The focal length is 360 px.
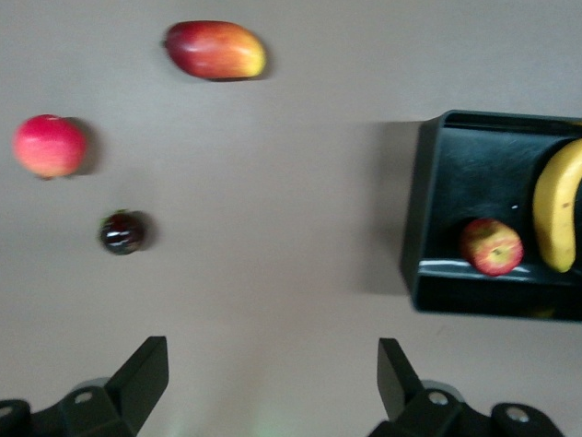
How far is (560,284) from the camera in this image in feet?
1.72

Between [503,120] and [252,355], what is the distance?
1.604 ft

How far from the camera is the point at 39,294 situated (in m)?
0.57

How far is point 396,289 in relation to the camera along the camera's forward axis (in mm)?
543

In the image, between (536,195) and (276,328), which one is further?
(276,328)

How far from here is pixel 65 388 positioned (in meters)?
0.61

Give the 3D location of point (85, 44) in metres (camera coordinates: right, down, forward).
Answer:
(-0.271, -0.229, 0.471)

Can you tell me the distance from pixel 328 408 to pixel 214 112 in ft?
1.68

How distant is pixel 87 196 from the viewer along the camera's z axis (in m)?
0.53

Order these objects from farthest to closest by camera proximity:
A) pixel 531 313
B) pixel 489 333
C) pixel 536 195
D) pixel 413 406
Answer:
pixel 489 333 > pixel 536 195 > pixel 531 313 > pixel 413 406

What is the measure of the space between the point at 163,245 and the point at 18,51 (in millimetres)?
318

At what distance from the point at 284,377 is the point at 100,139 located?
46.3 centimetres

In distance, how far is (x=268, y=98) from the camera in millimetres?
479

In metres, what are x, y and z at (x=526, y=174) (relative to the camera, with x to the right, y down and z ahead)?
(0.327, -0.061, 0.489)

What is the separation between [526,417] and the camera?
9.4 cm

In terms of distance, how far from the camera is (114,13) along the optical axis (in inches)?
18.09

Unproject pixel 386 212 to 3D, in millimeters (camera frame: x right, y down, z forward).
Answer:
(137, -9, 513)

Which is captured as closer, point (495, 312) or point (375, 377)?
point (495, 312)

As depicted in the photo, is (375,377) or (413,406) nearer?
(413,406)

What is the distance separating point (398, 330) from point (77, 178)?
0.54 meters

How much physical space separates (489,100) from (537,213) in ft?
0.55

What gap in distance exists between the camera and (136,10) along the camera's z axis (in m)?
0.46

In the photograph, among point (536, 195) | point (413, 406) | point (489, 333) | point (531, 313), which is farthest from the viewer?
point (489, 333)
